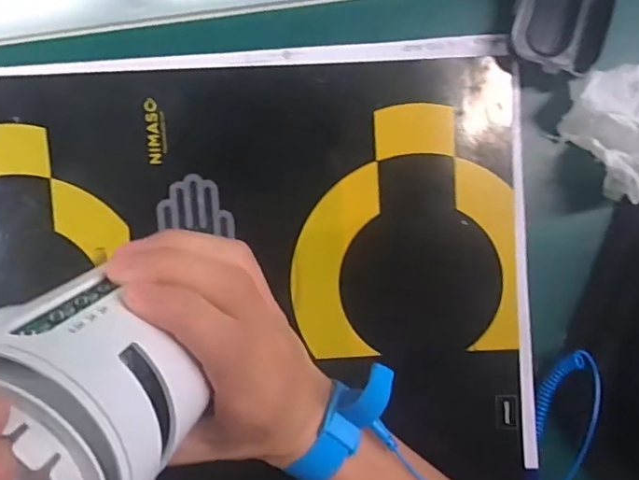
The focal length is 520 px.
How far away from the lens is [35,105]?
0.299 meters

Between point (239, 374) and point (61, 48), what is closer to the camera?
point (239, 374)

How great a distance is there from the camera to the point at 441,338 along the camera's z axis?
13.63 inches

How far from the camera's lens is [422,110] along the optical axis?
28.8 cm

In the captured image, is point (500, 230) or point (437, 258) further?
point (437, 258)

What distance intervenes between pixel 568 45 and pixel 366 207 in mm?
143

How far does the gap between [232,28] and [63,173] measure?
128mm

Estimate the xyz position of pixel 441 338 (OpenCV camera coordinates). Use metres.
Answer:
(0.083, 0.067, 0.346)

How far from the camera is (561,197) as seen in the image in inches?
11.80

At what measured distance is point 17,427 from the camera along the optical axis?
0.461 feet

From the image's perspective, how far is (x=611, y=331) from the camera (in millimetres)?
292

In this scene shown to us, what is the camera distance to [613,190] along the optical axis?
0.935 feet

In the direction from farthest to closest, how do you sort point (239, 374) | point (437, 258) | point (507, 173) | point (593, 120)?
point (437, 258)
point (507, 173)
point (593, 120)
point (239, 374)

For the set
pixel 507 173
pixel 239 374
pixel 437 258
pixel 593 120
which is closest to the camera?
pixel 239 374

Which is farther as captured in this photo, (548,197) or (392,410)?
(392,410)

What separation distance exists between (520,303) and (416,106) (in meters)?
0.129

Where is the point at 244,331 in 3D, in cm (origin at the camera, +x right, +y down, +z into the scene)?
(-2.8, 3.5, 19.9)

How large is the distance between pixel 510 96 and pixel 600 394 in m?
0.172

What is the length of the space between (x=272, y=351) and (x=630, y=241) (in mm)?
217

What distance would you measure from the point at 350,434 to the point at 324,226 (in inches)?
4.50

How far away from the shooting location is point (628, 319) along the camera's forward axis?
28.4cm

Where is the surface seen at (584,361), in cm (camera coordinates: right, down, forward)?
(15.1, 6.9, 28.7)

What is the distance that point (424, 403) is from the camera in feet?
1.164
